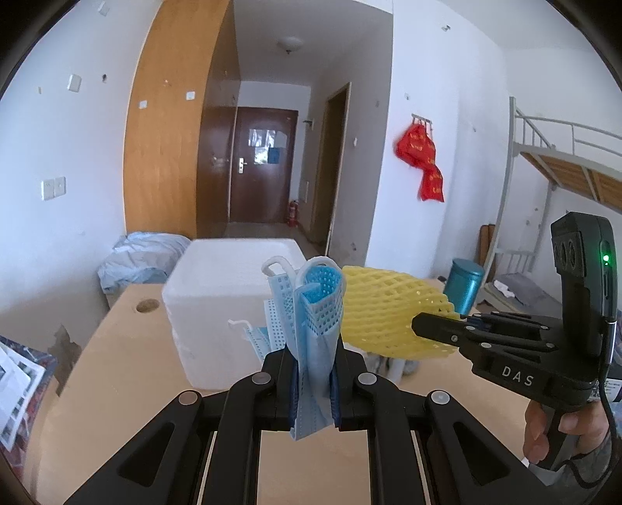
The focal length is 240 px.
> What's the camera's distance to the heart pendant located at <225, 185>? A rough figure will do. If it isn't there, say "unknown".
unknown
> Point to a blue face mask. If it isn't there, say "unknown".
<317, 310>
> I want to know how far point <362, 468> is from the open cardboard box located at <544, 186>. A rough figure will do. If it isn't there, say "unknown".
unknown
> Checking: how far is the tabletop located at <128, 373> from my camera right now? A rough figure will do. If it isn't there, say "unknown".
268 millimetres
